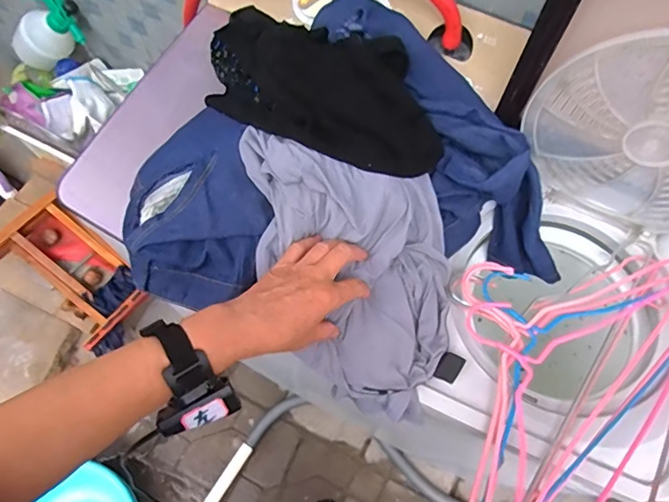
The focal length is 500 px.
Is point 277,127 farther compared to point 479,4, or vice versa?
point 479,4

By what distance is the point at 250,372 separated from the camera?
1378mm

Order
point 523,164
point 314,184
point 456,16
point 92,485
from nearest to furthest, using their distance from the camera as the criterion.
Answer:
point 314,184, point 523,164, point 456,16, point 92,485

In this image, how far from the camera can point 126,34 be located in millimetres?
1143

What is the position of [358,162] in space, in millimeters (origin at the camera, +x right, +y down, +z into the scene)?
(25, -94, 525)

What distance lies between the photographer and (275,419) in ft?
4.290

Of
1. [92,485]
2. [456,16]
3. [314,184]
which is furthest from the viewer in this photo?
[92,485]

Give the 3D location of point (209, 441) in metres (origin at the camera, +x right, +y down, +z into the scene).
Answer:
(-0.328, 0.502, 1.307)

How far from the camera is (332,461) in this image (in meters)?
1.264

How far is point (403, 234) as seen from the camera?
1.782 ft

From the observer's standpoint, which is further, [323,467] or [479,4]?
[323,467]

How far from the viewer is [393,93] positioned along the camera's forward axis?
1.817ft

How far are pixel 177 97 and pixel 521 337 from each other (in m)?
0.530

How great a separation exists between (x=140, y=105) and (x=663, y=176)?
661 millimetres

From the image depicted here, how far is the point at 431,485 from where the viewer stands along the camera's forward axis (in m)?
1.249

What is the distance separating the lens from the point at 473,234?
0.635m

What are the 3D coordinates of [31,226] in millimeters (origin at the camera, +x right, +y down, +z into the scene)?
(-765, -62, 1264)

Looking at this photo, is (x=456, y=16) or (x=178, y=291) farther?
(x=456, y=16)

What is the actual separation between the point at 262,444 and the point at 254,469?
0.063 metres

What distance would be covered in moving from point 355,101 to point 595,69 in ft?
0.812

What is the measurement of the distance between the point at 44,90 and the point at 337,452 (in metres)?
1.123

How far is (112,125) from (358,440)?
3.203 ft

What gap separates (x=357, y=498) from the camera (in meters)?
1.224
